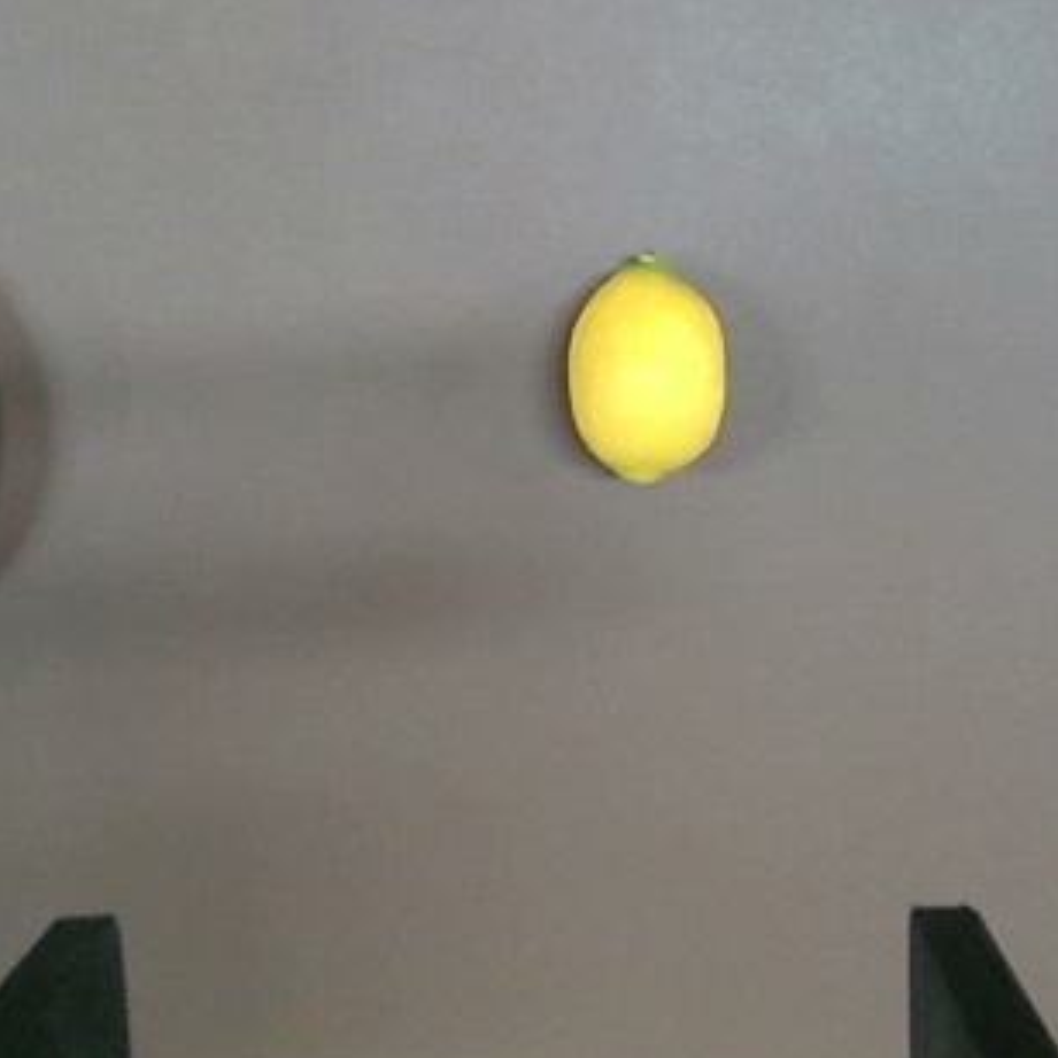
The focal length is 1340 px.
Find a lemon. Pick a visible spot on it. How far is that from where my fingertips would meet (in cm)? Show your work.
Where the fingertips would meet: pixel (520, 928), depth ≈ 16.4 cm
Lemon: pixel (649, 377), depth ≈ 52.0 cm
Ahead = object depth − fingertip depth = 52.0 − 16.4 = 35.6 cm
Right of the fingertips ≈ 2.7 cm
Down from the fingertips ≈ -8.5 cm
Straight-line distance = √(ahead² + right² + down²) = √(35.6² + 2.7² + (-8.5)²) = 36.7 cm
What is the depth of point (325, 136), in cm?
55.9
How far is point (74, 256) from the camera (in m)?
0.57
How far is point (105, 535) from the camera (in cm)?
58.9
